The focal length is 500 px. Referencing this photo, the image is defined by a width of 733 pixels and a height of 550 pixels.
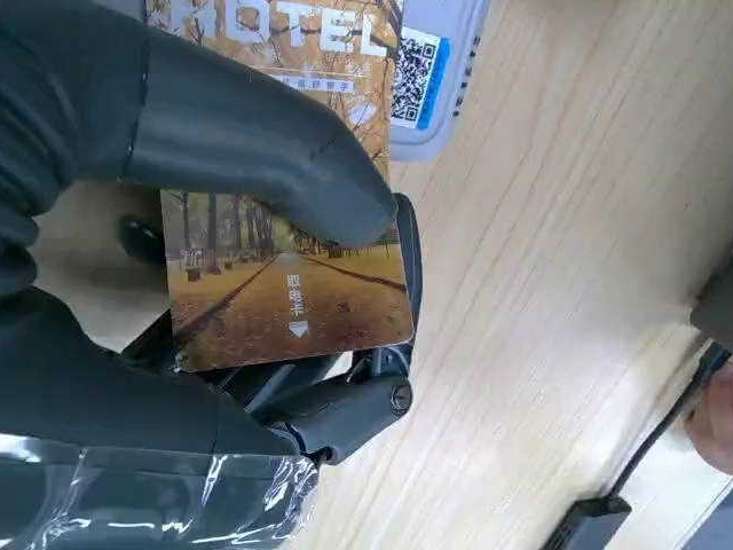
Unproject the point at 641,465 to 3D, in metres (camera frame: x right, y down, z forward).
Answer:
(0.181, 0.125, 0.319)

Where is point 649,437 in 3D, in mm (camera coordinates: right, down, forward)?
(179, 102, 307)

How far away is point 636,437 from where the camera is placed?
300mm

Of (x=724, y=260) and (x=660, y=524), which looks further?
(x=660, y=524)

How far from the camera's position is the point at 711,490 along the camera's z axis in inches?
15.38

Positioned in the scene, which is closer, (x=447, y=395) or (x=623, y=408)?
(x=447, y=395)

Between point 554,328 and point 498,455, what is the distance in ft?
0.247

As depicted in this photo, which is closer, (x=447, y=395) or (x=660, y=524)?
(x=447, y=395)

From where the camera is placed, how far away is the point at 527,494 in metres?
0.278

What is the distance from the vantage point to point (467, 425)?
0.225 m

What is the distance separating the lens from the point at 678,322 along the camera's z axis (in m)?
0.258

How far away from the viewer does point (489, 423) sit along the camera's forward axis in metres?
0.230

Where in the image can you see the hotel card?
[288,288]

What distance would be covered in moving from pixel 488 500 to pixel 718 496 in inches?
10.66

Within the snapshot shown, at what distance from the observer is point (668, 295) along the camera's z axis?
0.242 metres

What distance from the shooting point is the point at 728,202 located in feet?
0.750

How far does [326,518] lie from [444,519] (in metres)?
0.074

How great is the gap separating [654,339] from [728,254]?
57 mm
